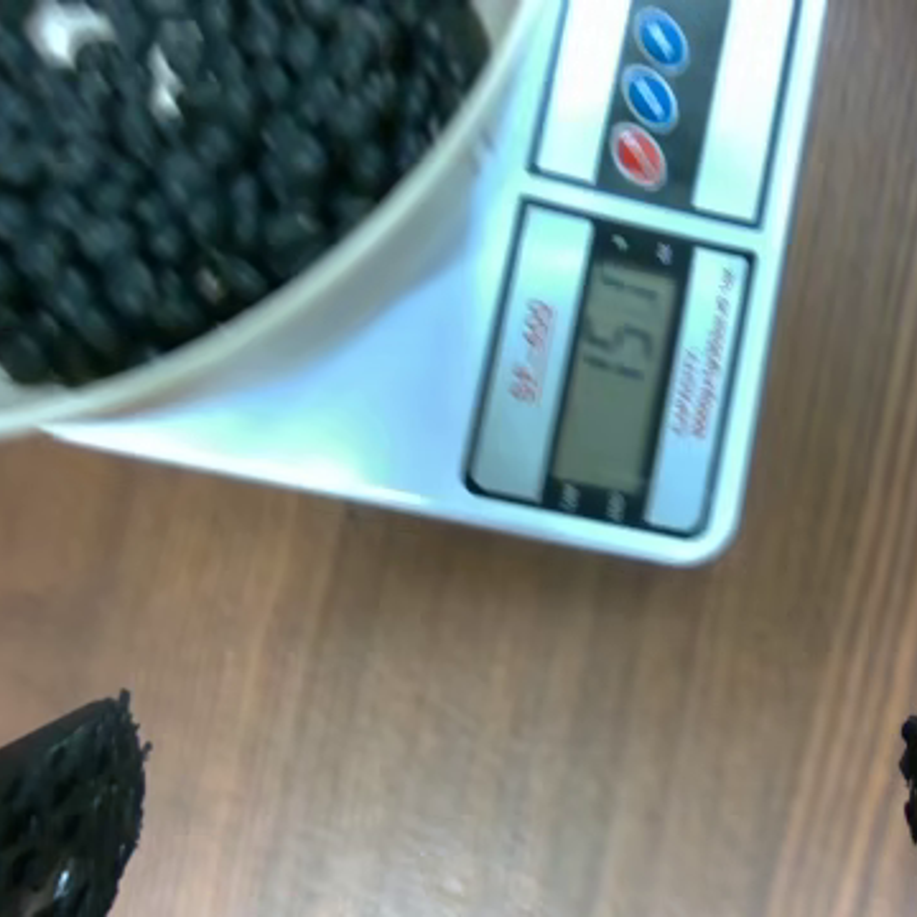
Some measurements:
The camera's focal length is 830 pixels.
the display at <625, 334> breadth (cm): 2.1
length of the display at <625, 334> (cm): 5.0
